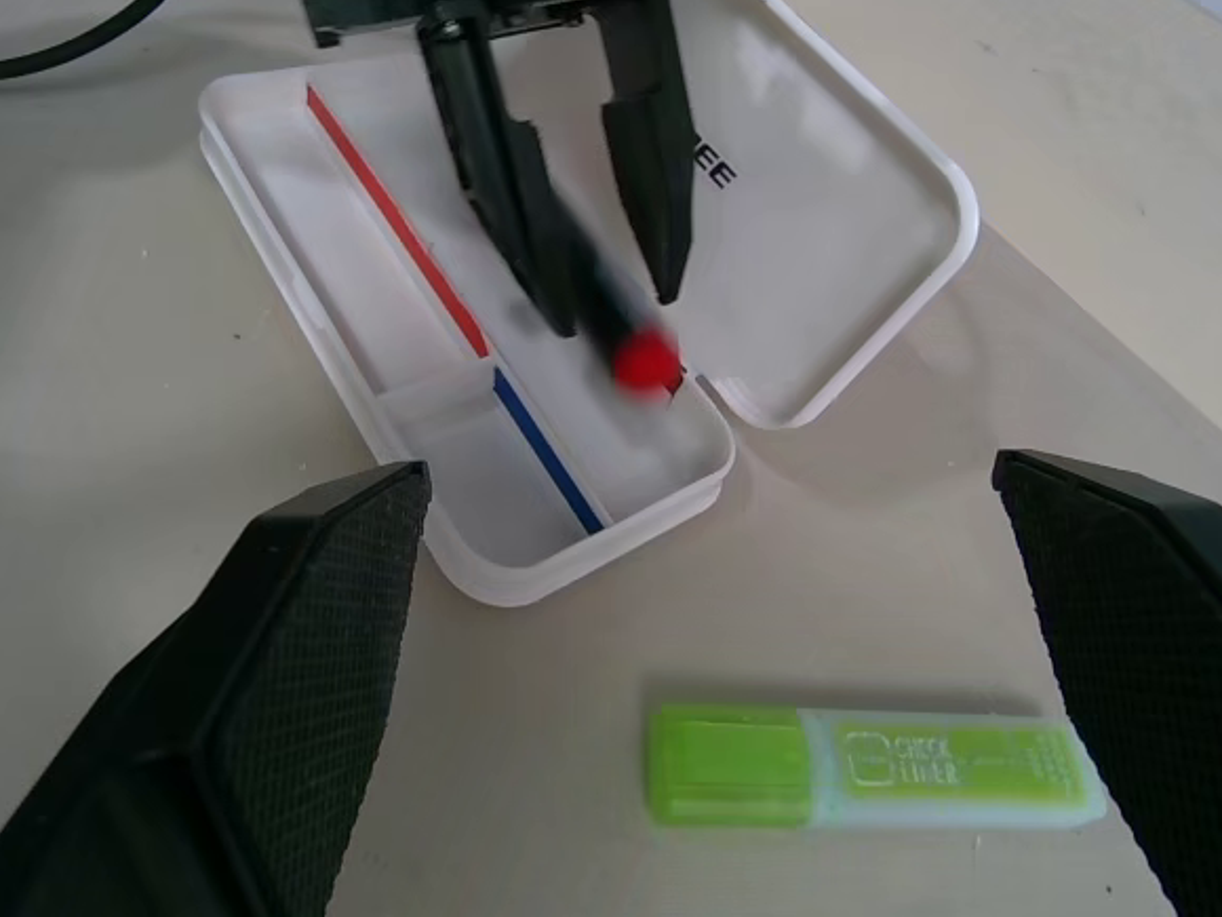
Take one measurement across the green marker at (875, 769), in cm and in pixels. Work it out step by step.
Actual size: about 2.5 cm
Edge pixels: (875, 825), (877, 714)
Size in the image = sqrt((877 - 875)^2 + (825 - 714)^2) = 111 px
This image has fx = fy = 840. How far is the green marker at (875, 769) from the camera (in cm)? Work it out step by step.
Distance from the camera = focal length * actual size / size in the image = 840 * 2.5 / 111 = 18.9 cm
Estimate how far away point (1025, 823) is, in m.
0.201
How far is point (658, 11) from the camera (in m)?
0.201
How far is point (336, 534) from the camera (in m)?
0.075
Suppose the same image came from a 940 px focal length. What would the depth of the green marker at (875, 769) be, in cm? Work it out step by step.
Distance from the camera = focal length * actual size / size in the image = 940 * 2.5 / 111 = 21.2 cm
